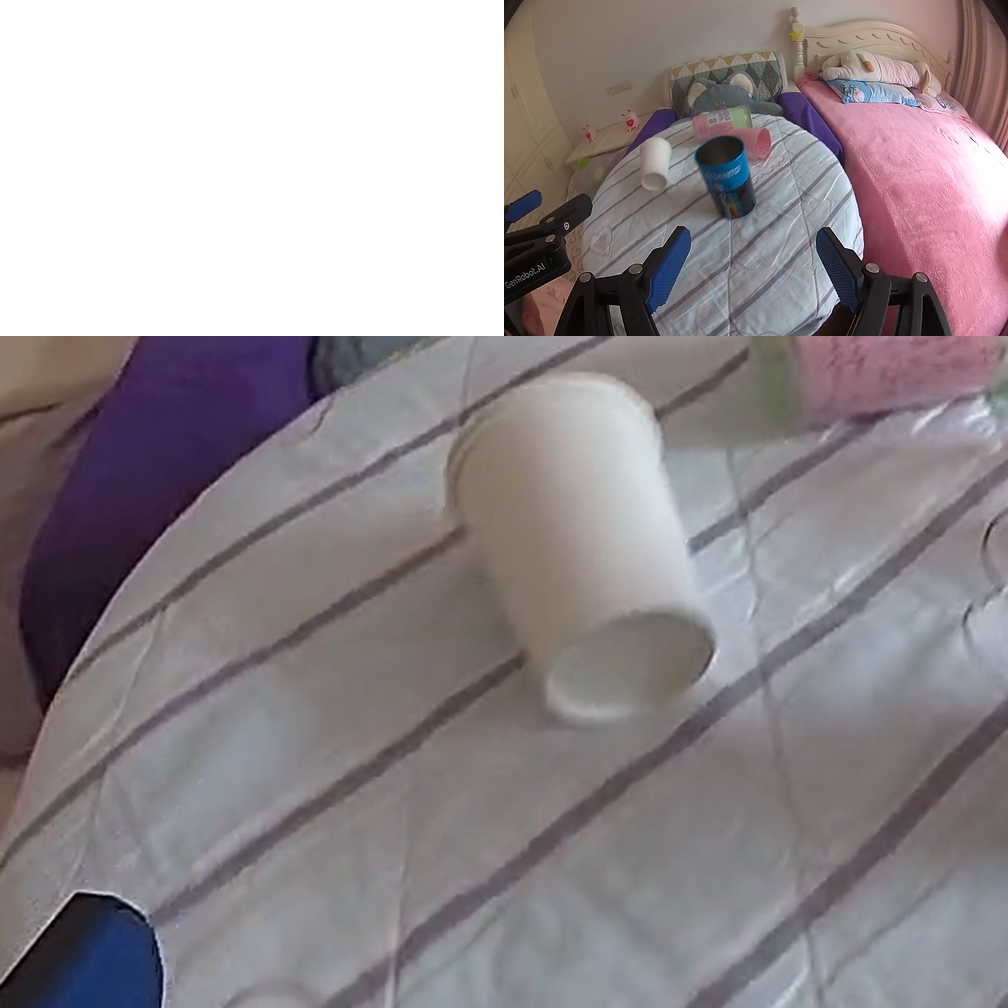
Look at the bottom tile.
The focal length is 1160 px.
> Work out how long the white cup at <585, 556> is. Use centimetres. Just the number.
11.1
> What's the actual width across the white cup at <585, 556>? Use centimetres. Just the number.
6.3
